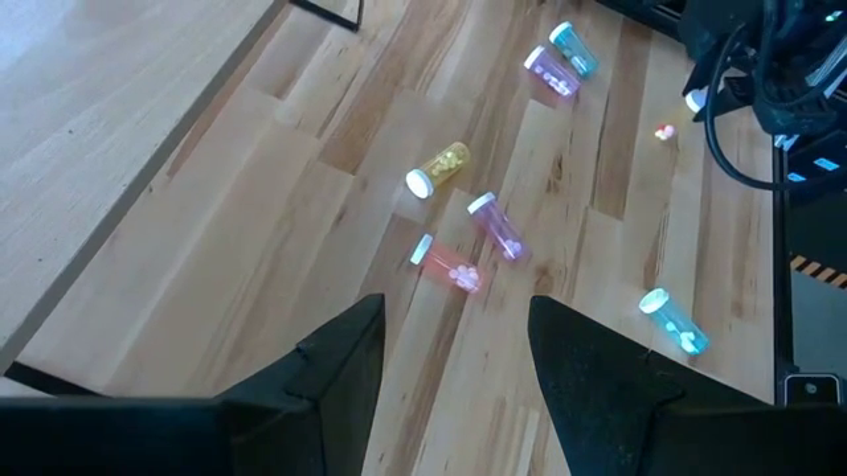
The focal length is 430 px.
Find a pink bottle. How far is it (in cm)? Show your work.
Location: (447, 269)
Endpoints: (416, 246), (478, 289)
Size in the image = sqrt((478 - 416)^2 + (289 - 246)^2) = 75 px
Physical size: about 6.5 cm
Depth = focal length * physical size / size in the image = 430 * 6.5 / 75 = 37.3 cm
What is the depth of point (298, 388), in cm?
6.1
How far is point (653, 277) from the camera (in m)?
0.42
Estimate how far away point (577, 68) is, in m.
0.49
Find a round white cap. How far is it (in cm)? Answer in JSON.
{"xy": [418, 183], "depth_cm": 38.3}
